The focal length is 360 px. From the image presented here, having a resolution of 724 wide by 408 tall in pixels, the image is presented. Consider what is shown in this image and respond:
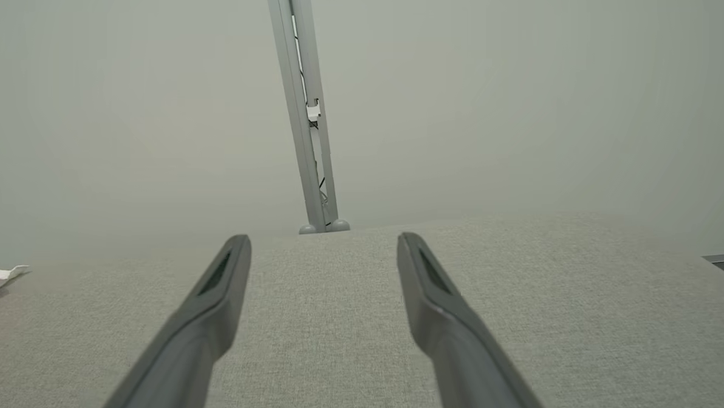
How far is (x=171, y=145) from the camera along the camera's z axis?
704 millimetres

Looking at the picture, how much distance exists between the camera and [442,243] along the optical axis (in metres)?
0.435

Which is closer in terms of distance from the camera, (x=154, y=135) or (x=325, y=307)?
(x=325, y=307)

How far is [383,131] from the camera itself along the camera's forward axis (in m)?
0.730

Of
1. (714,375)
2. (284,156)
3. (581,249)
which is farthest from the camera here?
(284,156)

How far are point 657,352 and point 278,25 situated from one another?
2.200 ft

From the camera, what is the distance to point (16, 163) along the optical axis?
693mm

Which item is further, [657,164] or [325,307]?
[657,164]

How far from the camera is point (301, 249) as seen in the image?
0.446 m

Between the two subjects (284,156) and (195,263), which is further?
(284,156)

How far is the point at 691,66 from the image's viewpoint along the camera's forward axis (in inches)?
27.45

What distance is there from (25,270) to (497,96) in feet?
2.741

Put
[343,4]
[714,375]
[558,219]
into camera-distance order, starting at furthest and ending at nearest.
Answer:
1. [343,4]
2. [558,219]
3. [714,375]

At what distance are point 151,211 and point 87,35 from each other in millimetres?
360

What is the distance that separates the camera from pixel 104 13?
608 millimetres

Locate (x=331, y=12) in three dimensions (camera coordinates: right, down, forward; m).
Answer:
(-0.055, -0.341, 0.647)

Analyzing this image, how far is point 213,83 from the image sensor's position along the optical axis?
0.668 meters

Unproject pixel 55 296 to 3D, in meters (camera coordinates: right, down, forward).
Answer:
(-0.362, 0.110, 0.382)

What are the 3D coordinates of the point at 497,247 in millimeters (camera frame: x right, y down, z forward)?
(149, 48, 423)

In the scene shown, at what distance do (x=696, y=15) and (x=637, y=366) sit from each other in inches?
27.69

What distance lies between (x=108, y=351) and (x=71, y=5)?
25.84 inches

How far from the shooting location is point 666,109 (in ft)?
2.379

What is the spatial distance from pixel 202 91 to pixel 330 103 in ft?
0.816
